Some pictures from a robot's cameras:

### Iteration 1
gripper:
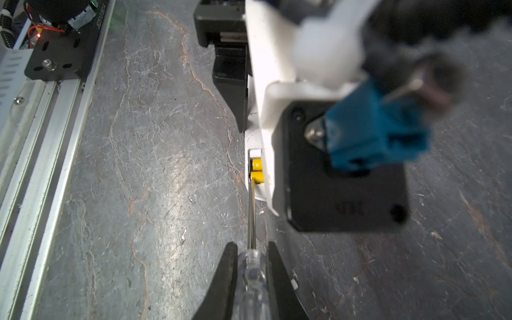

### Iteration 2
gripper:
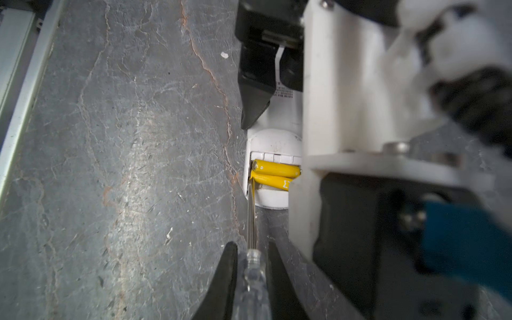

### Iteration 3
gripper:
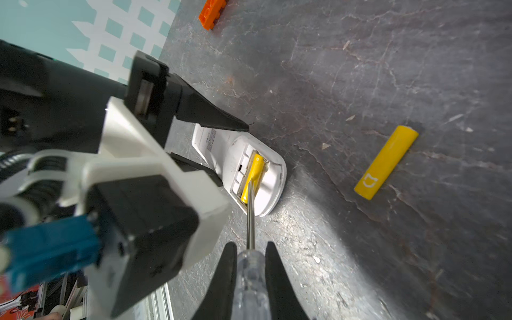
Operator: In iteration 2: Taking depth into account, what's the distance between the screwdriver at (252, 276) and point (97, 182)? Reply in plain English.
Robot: The straight-line distance between the screwdriver at (252, 276) and point (97, 182) is 14.6 centimetres.
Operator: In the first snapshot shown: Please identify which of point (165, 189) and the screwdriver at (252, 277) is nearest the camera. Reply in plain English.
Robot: Of point (165, 189) and the screwdriver at (252, 277), the one in front from the camera's view is the screwdriver at (252, 277).
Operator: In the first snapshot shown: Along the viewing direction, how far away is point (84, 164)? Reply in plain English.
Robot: The distance from the camera to point (84, 164) is 18.3 centimetres.
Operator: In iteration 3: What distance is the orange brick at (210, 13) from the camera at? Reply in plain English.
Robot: Along the camera's viewing axis, the orange brick at (210, 13) is 26.1 centimetres out.
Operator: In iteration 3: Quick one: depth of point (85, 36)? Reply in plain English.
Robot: The depth of point (85, 36) is 41.5 centimetres.
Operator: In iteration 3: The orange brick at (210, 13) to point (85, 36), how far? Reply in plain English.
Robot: A string stretched from the orange brick at (210, 13) to point (85, 36) would measure 36.5 centimetres.
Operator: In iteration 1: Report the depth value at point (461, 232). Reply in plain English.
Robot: Point (461, 232) lies at roughly 15.1 centimetres from the camera.
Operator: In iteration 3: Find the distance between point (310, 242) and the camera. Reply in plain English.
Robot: The camera is separated from point (310, 242) by 13.1 centimetres.
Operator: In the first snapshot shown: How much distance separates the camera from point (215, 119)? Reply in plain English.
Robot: The camera is separated from point (215, 119) by 19.5 centimetres.
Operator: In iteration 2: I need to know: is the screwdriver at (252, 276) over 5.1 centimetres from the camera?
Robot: Yes
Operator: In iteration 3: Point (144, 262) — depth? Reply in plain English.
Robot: Looking through the camera, point (144, 262) is about 5.3 centimetres away.
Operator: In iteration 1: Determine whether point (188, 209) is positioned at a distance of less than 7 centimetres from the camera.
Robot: No
